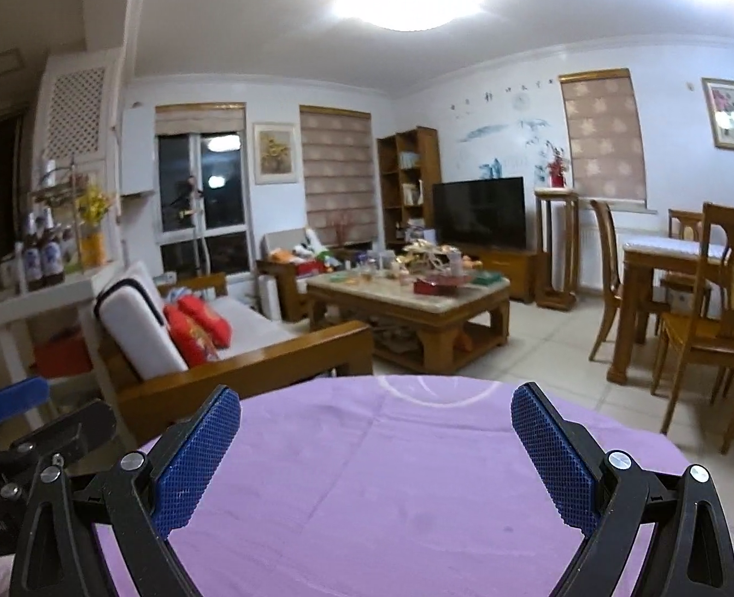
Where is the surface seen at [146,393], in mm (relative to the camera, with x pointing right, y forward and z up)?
(-615, 774, -264)

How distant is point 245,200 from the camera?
3.577 metres

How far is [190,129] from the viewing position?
9.810 ft

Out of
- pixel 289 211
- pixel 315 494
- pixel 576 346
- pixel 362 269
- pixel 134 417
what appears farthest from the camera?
pixel 289 211

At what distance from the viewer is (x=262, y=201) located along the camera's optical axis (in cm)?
367.4

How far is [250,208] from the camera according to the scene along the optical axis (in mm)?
3608

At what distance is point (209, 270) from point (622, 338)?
12.053ft

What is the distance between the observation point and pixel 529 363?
1970 millimetres

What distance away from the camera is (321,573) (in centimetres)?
18.2

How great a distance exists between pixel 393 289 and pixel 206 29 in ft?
9.371

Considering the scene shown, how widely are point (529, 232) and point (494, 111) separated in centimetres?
155.3

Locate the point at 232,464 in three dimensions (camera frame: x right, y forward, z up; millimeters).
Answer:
(-141, 302, -172)

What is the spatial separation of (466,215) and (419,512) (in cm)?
373.5

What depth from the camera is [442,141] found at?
4.066 metres

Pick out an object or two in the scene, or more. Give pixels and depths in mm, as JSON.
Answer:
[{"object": "purple cloth", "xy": [370, 506], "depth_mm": 249}]

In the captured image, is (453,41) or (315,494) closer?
(315,494)

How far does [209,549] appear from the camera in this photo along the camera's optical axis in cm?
19.4

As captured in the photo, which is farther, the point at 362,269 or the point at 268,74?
the point at 268,74
